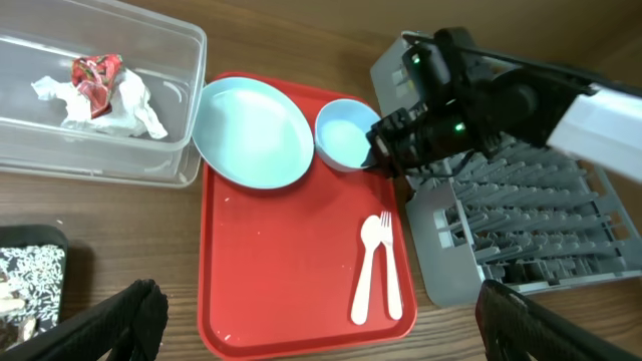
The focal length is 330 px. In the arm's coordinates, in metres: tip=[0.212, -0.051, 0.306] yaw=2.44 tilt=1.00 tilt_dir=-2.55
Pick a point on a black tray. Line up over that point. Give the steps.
Black tray: pixel (41, 238)
Going straight down, the gripper lands at: (208, 335)
Error right in the image ≈ -0.177 m
Error up in the image ≈ 0.084 m
Image right, in the arm's axes = (cos(yaw), sin(yaw)) = (cos(2.44), sin(2.44)) = (-0.764, 0.645)
Image up, in the arm's axes = (-sin(yaw), cos(yaw)) = (-0.645, -0.764)
Move = error right × image right + error up × image up = -0.177 × (-0.764, 0.645) + 0.084 × (-0.645, -0.764) = (0.081, -0.178) m
Target = tip + move = (0.212, -0.051) + (0.081, -0.178) = (0.293, -0.229) m
Distance to move = √(0.081² + (-0.178)²) = 0.196 m
Lined up before the move (within 0.02 m)? 0.196 ≥ 0.02, so no
